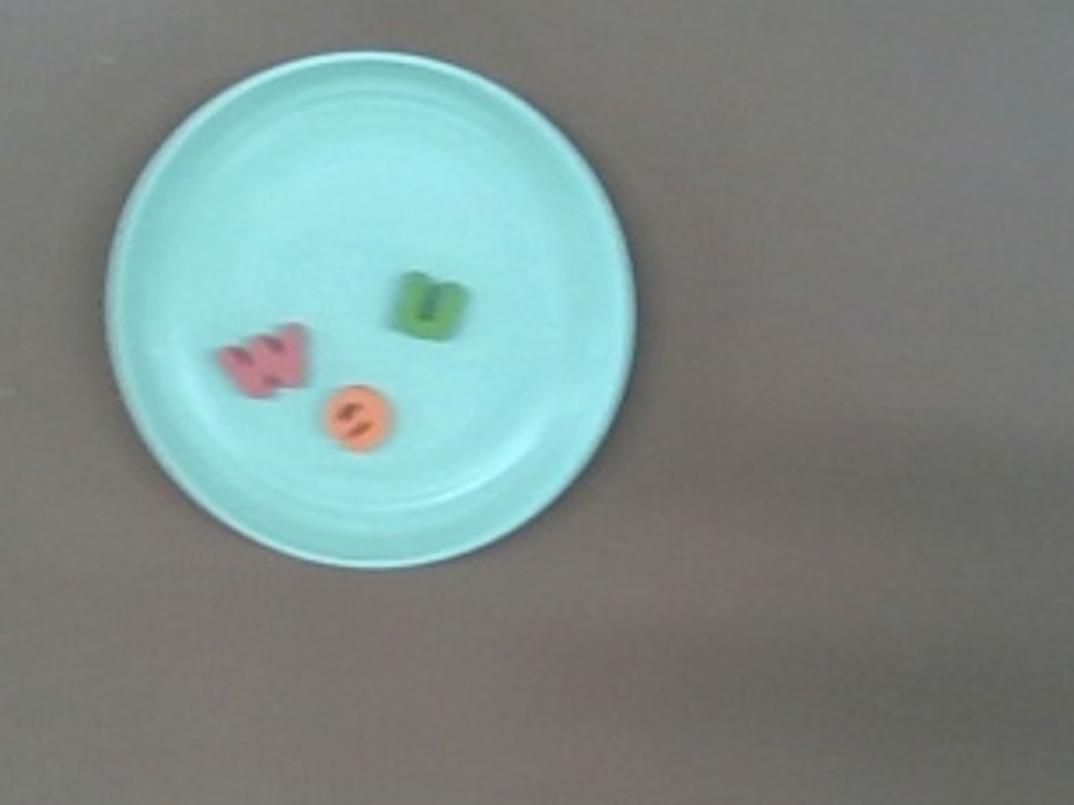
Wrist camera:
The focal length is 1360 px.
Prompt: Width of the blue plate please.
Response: 200 mm

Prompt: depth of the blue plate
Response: 523 mm

